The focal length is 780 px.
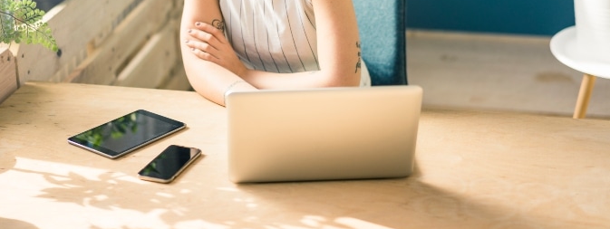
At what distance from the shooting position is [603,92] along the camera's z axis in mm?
3128

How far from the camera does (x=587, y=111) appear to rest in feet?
9.61

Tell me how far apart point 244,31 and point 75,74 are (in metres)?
0.57

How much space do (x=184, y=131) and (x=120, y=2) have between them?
0.91 m

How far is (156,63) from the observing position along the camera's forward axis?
2682 millimetres

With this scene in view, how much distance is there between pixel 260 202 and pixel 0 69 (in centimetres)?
69

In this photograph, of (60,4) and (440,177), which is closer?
(440,177)

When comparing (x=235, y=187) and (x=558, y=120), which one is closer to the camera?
(x=235, y=187)

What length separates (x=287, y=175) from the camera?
1.25 metres

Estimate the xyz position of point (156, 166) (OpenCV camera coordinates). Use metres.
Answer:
(-0.25, 0.09, 1.29)

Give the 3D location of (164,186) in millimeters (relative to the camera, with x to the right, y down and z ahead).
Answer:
(-225, 116, 1241)

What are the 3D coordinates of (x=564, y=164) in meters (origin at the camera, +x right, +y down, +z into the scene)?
(0.44, 0.08, 1.32)

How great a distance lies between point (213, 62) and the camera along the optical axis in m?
1.67

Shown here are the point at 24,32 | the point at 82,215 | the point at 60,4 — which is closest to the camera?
the point at 82,215

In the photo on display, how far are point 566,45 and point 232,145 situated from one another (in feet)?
3.89

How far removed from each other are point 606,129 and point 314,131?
1.95 ft

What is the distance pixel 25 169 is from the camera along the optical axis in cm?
129

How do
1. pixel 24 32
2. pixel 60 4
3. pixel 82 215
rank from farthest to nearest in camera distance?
1. pixel 60 4
2. pixel 24 32
3. pixel 82 215

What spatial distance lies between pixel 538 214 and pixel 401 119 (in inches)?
9.7

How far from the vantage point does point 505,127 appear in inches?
57.5

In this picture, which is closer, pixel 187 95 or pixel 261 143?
pixel 261 143

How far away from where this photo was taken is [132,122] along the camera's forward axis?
145cm

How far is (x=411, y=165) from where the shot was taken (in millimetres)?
1263
